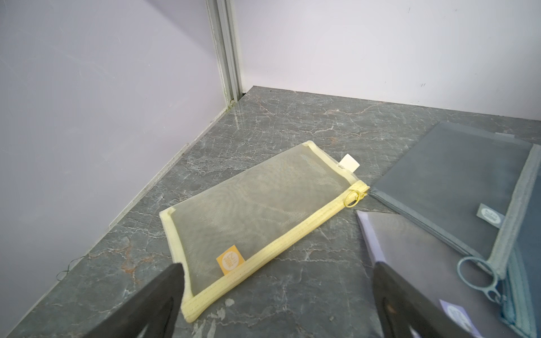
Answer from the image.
**Question:** Nearer to camera: the spot at pixel (182, 291), or the spot at pixel (366, 249)? Reply in plain English.
**Answer:** The spot at pixel (182, 291) is in front.

**Question:** Nearer to camera: the spot at pixel (240, 66), or the spot at pixel (436, 38)? Reply in plain English.
**Answer:** The spot at pixel (436, 38) is in front.

**Question:** Nearer to camera: the spot at pixel (336, 100), or the spot at pixel (118, 171)? Reply in plain English.
**Answer:** The spot at pixel (118, 171) is in front.

**Question:** If I'm looking through this camera, how far away is the spot at pixel (268, 93)? Reply in plain English.
**Answer:** Roughly 446 mm from the viewpoint.

